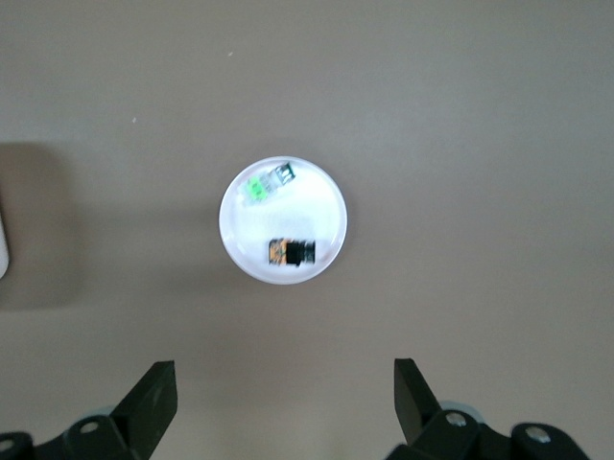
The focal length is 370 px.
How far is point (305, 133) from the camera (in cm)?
53.2
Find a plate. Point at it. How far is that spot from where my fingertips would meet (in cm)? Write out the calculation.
Where the fingertips would meet: pixel (284, 366), depth ≈ 16.4 cm
Plate: pixel (305, 210), depth ≈ 55.0 cm
Forward = object depth - fingertip depth = 55.0 - 16.4 = 38.6 cm
Right of the fingertips ≈ 0.6 cm
Down from the fingertips ≈ -9.1 cm
Straight-line distance = √(forward² + right² + down²) = √(38.6² + 0.6² + (-9.1)²) = 39.7 cm
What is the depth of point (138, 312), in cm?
58.3
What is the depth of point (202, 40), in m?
0.51
